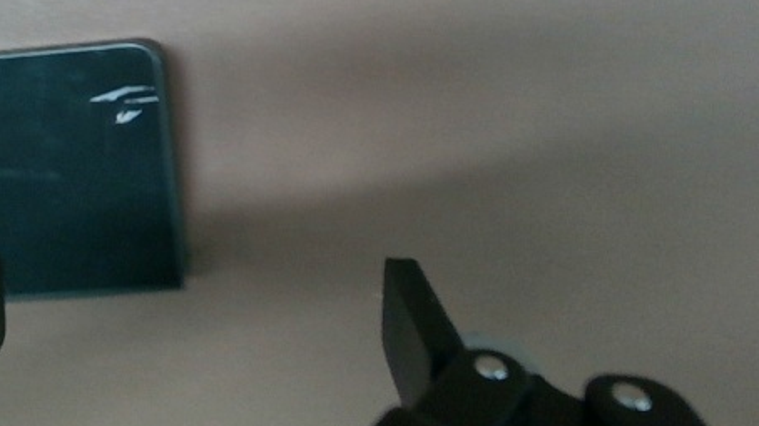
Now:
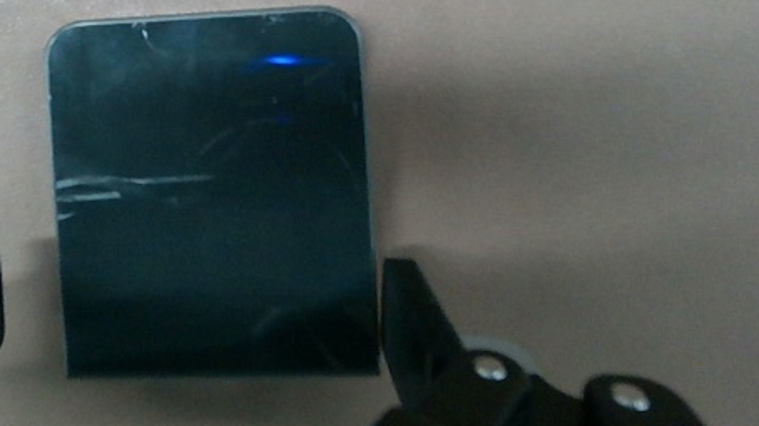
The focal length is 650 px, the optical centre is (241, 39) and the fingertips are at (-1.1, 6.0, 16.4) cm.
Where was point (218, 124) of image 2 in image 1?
[65, 128]
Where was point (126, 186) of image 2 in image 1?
[6, 172]
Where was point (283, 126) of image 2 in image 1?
[109, 127]
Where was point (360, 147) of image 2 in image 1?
[160, 143]
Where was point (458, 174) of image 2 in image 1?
[235, 143]
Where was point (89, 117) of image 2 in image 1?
out of view
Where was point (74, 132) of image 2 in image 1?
out of view
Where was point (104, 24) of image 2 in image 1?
out of view
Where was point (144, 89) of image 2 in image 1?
[12, 105]
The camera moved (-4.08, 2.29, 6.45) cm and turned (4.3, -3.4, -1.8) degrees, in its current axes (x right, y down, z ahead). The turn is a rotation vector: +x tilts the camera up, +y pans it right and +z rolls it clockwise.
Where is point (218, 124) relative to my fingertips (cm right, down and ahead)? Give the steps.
Same point in image 1: (65, 128)
Lens distortion: small
Corrected for the turn = (65, 128) rotated by (-4.3, 3.4, 1.8) degrees = (100, 172)
Parallax in x = 100 - 218 = -118 px
Pixels from centre = 100 - 241 = -141 px
Depth = (focal length · move right - pixels from centre · move ahead) / parallax = (650 · (-4.08) - (-141) · 6.45) / (-118) = (-2652 - (-909.45)) / (-118) = -1742.55 / (-118) = 14.8 cm
Right of the camera = (x - centre x) · depth / focal length = (218 - 241) · 14.8 / 650 = -0.5 cm
Down from the camera = (y - centre y) · depth / focal length = (124 - 39) · 14.8 / 650 = 1.9 cm
From the fingertips = (right, down, depth) - fingertips = (-0.5, 1.9, 14.8) - (-1.1, 6.0, 16.4) = (0.6, -4.1, -1.6) cm
Between the fingers? no
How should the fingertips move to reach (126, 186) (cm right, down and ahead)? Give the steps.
Same point in image 1: (6, 172)
Lens distortion: small
Corrected for the turn = (6, 172) rotated by (-4.3, 3.4, 1.8) degrees = (40, 214)
Parallax in x = 40 - 126 = -86 px
Pixels from centre = 40 - 241 = -201 px
Depth = (focal length · move right - pixels from centre · move ahead) / parallax = (650 · (-4.08) - (-201) · 6.45) / (-86) = (-2652 - (-1296.45)) / (-86) = -1355.55 / (-86) = 15.8 cm
Right of the camera = (x - centre x) · depth / focal length = (126 - 241) · 15.8 / 650 = -2.8 cm
Down from the camera = (y - centre y) · depth / focal length = (186 - 39) · 15.8 / 650 = 3.6 cm
From the fingertips = (right, down, depth) - fingertips = (-2.8, 3.6, 15.8) - (-1.1, 6.0, 16.4) = (-1.7, -2.4, -0.6) cm
Between the fingers? no
